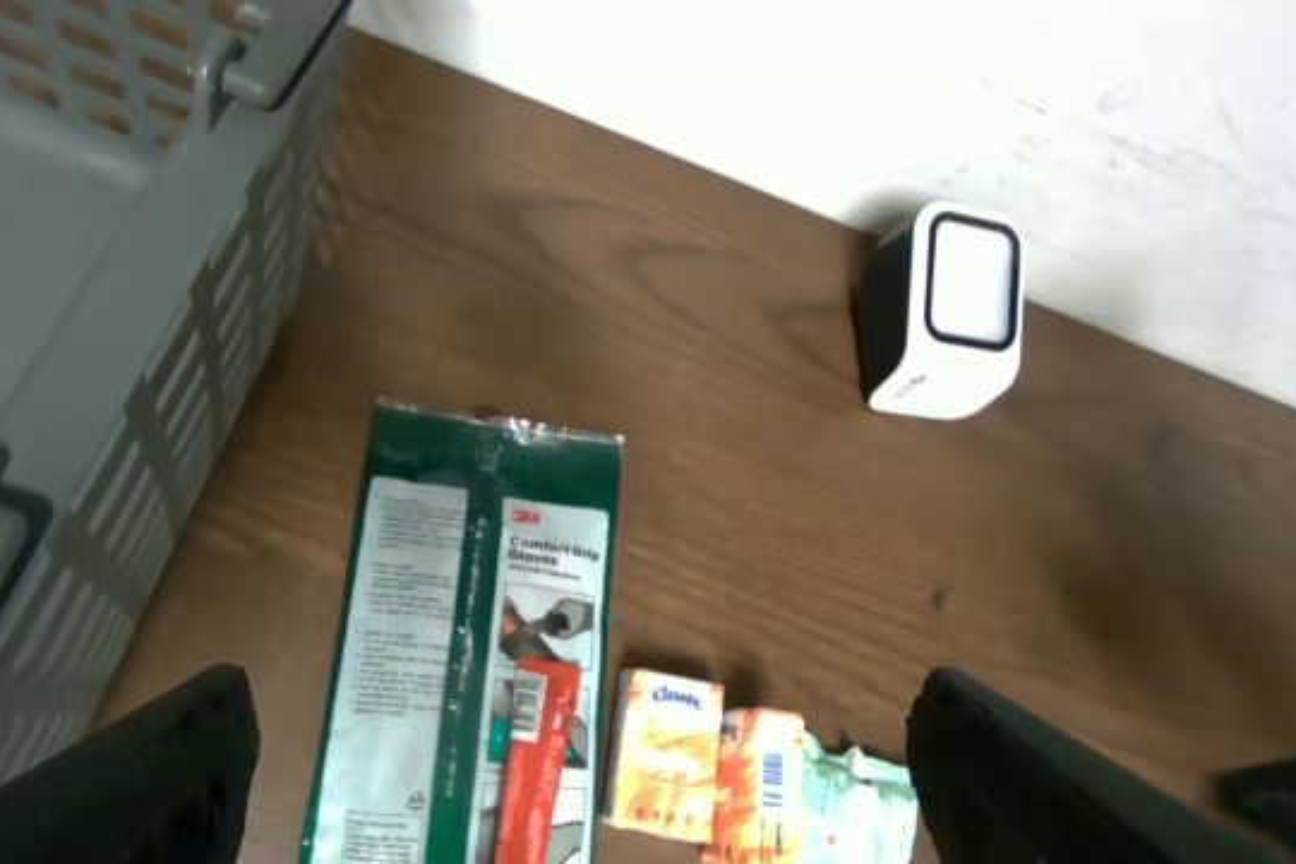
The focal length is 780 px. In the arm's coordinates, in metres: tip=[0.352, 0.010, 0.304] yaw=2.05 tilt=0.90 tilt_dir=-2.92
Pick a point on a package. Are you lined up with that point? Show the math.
Package: pixel (488, 500)
Spot straight below the gripper: (369, 750)
Offset right in the picture: about 0.049 m
Offset up in the picture: about 0.127 m
Picture right, in the arm's axes = (cos(yaw), sin(yaw)) = (cos(2.05), sin(2.05)) = (-0.461, 0.887)
Picture up, in the arm's axes = (-sin(yaw), cos(yaw)) = (-0.887, -0.461)
Move = offset right * picture right + offset up * picture up = 0.049 * (-0.461, 0.887) + 0.127 * (-0.887, -0.461) = (-0.135, -0.015) m
New position = tip + move = (0.352, 0.010) + (-0.135, -0.015) = (0.217, -0.005) m
Distance to move = sqrt((-0.135)^2 + (-0.015)^2) = 0.136 m
Lined up (within 0.02 m)? 0.136 >= 0.02, so no
